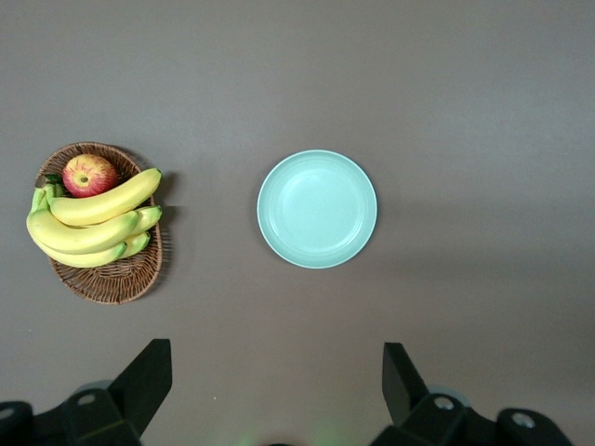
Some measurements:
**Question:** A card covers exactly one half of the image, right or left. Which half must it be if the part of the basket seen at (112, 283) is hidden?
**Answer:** left

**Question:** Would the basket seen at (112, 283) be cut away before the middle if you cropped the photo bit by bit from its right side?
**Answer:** no

